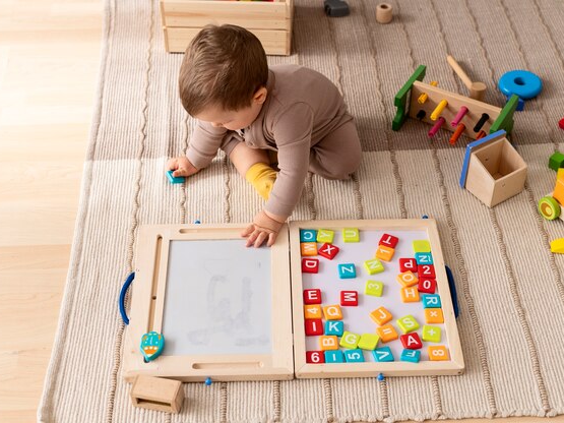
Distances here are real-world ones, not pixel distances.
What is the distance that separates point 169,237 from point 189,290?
0.12 meters

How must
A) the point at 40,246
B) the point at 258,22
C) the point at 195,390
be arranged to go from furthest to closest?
the point at 258,22, the point at 40,246, the point at 195,390

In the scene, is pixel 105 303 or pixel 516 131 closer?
pixel 105 303

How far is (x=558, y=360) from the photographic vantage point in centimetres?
121

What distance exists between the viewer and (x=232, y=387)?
1178mm

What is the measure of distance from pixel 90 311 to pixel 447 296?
61 cm

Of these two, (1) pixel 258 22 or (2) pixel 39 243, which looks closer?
(2) pixel 39 243

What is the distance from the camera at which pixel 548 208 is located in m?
1.39

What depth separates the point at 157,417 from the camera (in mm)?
1149

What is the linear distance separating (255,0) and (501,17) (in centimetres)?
62

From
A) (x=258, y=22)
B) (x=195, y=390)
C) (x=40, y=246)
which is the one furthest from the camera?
(x=258, y=22)

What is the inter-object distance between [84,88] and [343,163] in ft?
2.16

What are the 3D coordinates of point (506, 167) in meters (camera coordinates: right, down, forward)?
(0.44, -0.09, 1.46)

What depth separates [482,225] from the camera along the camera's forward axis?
140cm

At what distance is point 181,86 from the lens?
1130 mm

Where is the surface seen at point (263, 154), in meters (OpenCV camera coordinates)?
(-0.04, -0.11, 1.46)

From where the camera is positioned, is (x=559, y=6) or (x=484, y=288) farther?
(x=559, y=6)

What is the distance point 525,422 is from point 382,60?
3.00 ft

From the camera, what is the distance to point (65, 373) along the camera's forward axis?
3.94 ft

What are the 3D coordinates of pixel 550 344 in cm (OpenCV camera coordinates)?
(45, 22, 123)

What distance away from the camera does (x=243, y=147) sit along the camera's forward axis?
4.74 feet

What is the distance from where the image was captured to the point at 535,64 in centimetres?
172

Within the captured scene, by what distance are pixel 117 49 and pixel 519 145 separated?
953 millimetres
